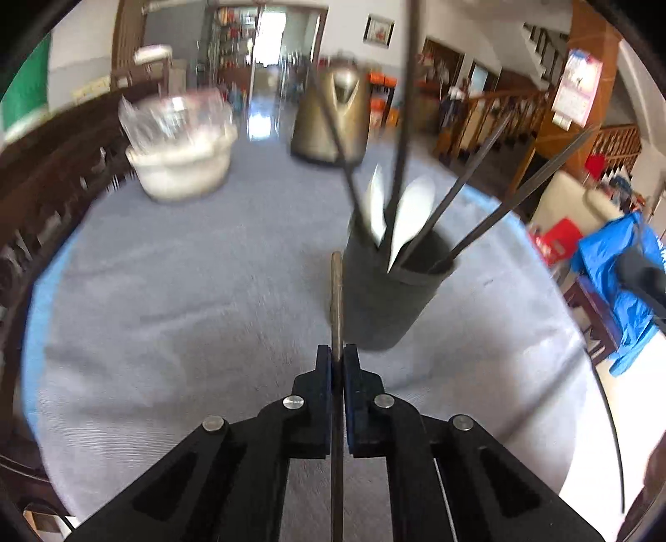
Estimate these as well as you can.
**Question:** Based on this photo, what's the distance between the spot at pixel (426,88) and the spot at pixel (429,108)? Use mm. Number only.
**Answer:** 481

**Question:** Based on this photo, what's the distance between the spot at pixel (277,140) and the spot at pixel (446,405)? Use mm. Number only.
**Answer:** 624

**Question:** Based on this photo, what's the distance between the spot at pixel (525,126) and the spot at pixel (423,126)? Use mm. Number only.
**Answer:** 1984

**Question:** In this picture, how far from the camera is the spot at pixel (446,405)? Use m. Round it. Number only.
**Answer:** 0.19

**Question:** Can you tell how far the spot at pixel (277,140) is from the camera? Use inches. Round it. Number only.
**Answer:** 21

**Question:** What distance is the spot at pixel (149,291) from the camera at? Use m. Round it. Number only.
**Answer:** 0.21

